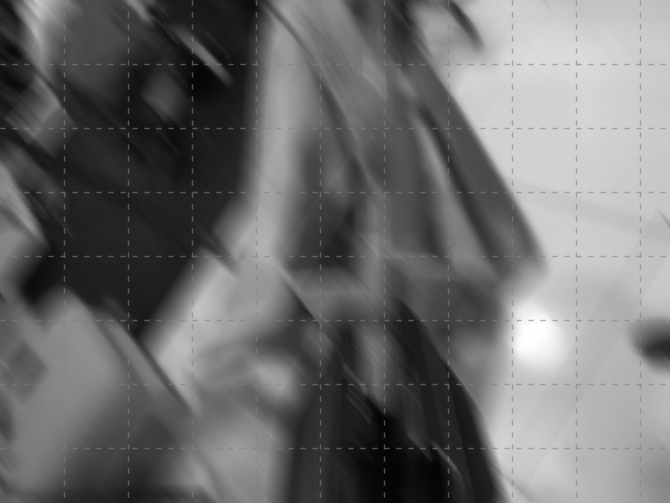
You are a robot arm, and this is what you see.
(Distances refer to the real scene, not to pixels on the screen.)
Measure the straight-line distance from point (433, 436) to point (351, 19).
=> Estimated: 16.0 cm.
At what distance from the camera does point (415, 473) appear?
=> Somewhere near 6.5 cm.
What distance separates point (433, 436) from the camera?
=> Close to 6.5 cm.
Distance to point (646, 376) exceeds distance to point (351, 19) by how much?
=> About 48.2 cm.
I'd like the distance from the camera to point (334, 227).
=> Its depth is about 14.2 cm.
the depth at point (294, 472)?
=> I'd say 6.2 cm.
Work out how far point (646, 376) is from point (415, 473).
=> It's about 76.3 cm.
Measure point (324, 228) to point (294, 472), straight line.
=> approx 8.7 cm
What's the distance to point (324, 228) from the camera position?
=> The camera is 14.0 cm from point (324, 228).
